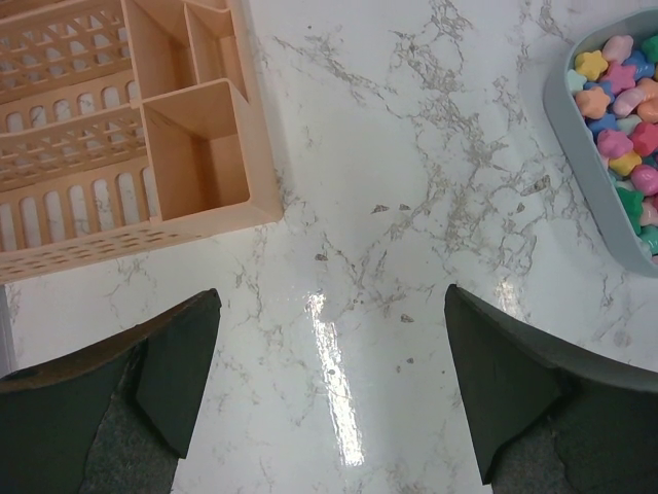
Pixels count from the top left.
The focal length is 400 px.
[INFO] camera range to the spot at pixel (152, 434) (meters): 0.095
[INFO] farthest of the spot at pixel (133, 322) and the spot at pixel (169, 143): spot at pixel (133, 322)
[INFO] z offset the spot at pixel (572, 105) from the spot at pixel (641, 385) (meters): 0.217
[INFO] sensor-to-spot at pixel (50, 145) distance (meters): 0.294
